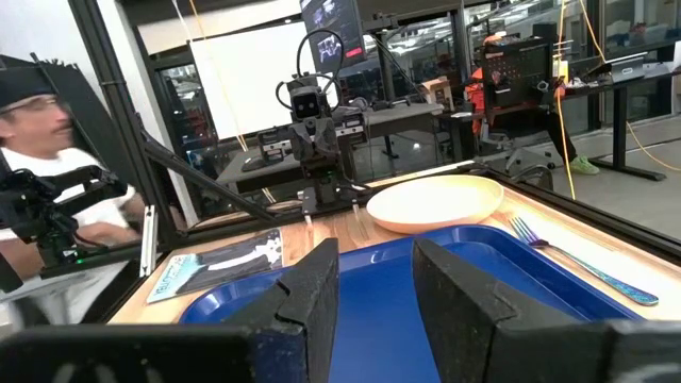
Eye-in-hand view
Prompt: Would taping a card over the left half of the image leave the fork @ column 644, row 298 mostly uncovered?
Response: yes

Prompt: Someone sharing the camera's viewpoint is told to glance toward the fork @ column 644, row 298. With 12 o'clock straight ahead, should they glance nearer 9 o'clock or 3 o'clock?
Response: 3 o'clock

